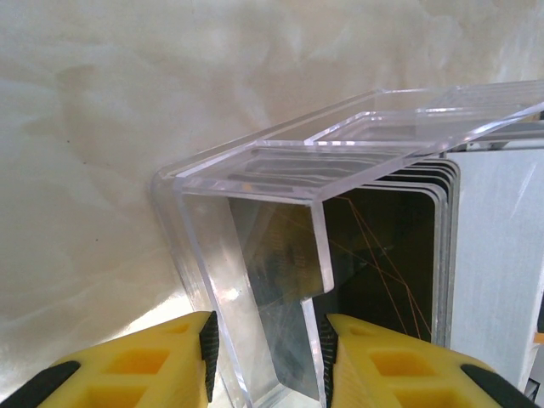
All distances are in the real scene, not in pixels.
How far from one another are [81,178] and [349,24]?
0.325 feet

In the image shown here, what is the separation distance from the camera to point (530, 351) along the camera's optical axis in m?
0.101

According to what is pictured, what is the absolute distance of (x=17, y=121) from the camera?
0.070 m

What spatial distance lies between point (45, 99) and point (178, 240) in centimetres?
4.8

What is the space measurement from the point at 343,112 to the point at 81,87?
0.284 feet

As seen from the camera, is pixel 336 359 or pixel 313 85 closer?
pixel 336 359

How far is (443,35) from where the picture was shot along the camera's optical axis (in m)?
0.148

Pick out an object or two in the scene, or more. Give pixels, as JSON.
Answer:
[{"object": "clear box", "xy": [246, 255]}]

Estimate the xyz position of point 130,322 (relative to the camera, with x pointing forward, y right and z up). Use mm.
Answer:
(96, -39, -34)

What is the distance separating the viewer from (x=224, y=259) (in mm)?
110

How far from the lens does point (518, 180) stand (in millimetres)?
81

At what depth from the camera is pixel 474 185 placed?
0.086 metres

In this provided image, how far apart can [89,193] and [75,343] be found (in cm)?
4.1

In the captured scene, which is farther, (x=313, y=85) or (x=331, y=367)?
(x=313, y=85)

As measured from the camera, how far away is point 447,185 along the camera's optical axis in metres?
0.069

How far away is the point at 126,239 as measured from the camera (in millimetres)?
90

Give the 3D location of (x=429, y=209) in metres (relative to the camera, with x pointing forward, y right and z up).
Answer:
(0.068, 0.033, -0.001)

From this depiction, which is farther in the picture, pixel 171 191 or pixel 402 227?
pixel 171 191
